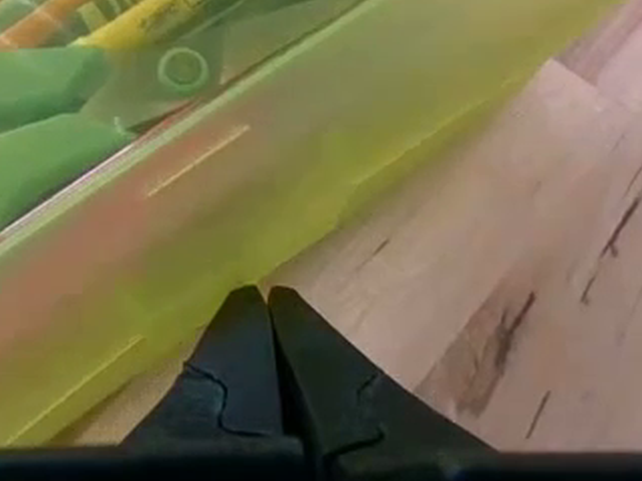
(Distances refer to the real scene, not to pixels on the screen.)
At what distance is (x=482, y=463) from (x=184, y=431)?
3.1 cm

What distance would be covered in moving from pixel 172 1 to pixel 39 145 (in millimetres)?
46

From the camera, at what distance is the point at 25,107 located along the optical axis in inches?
5.34

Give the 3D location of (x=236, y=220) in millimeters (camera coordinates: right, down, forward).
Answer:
(-16, -4, 120)

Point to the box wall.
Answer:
(373,127)

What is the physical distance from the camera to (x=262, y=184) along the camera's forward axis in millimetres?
121

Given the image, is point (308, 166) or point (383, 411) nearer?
point (383, 411)

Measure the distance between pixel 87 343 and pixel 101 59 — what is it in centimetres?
6.8

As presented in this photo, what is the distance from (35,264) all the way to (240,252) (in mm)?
39

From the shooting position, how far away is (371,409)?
0.225 feet

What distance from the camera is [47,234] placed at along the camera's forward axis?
3.90 inches

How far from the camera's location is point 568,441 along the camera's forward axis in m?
0.144

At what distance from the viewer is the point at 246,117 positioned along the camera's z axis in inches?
4.51

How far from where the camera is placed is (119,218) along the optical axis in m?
0.106

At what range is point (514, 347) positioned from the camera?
0.492ft

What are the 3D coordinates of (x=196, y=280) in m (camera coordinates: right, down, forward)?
(-0.023, 0.007, 0.119)

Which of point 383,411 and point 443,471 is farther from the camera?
point 383,411
